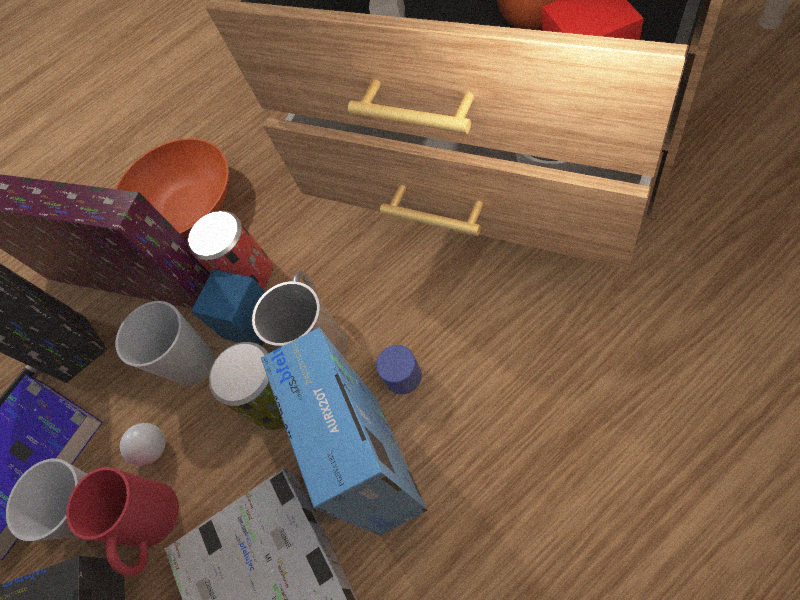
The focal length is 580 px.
Operator: What's the distance to the point at (101, 513) from the camera position? Answer in cm. Round it. Reply in plain English.
Robot: Roughly 66 cm.
Operator: How far apart, point to point, are the ball located at (142, 444) and the box located at (341, 437)? Answer in cm. Round it. Reply in plain English.
Robot: approx 35 cm
Operator: Next, the distance between the point at (586, 556) and the cup located at (42, 501). Answer in cm. Round it. Reply in plain English.
Robot: The distance is about 62 cm.
Operator: The mug located at (295, 315): less than 200 cm from camera?
Robot: yes
Operator: Guess how far the ball located at (142, 444) is from the lens. Answer in cm. Round it. Reply in plain English.
Robot: 69 cm.
Operator: Please report the distance between the lens and the box located at (341, 437). Answer in cm. Round it. Reply in plain English.
Robot: I'd say 46 cm.
Operator: I'd like the distance from the camera to the cup located at (42, 501). Answer in cm. Round it. Reply in plain English.
Robot: 68 cm, roughly.
Operator: distance from camera to the point at (624, 377)? Answer in cm. Round it. Reply in plain English.
Robot: Looks like 65 cm.
